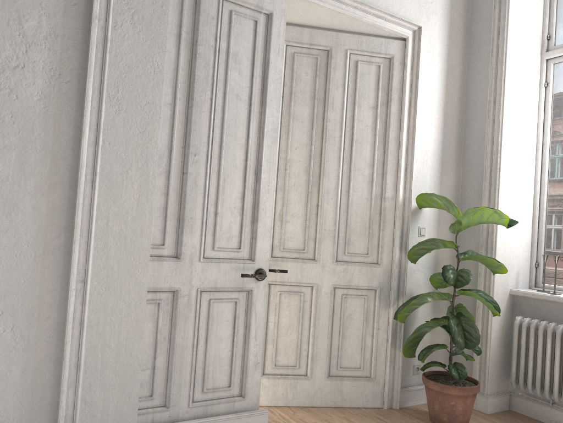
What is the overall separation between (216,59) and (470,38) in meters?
2.38

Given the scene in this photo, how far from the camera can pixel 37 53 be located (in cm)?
241

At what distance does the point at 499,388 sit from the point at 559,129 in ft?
6.93

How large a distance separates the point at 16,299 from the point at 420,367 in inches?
115

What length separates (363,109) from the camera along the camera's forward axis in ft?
12.2

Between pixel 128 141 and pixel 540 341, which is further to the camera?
pixel 540 341

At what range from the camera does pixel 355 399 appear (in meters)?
3.64

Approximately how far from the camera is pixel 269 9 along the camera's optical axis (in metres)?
3.13

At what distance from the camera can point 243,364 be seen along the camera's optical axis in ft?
10.1

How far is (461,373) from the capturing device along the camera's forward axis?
3308 mm

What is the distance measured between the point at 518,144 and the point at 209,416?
3.09 meters

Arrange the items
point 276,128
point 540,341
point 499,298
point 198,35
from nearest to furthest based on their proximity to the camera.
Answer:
1. point 198,35
2. point 276,128
3. point 540,341
4. point 499,298

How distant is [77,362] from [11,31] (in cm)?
167

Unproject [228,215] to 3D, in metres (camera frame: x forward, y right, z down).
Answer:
(3.01, -0.33, 0.00)

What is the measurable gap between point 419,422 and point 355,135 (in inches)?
83.4

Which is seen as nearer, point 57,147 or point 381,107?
point 57,147

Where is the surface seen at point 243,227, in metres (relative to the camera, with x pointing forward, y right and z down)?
(3.06, -0.24, 0.07)

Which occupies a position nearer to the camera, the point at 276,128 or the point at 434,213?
the point at 276,128

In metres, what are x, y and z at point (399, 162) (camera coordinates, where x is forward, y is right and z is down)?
(3.72, 0.90, -0.40)

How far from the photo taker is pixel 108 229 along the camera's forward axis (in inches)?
102

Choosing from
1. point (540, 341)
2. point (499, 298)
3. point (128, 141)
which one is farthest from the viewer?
point (499, 298)

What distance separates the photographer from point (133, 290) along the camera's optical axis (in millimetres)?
2669

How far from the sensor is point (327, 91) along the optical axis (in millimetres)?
3662
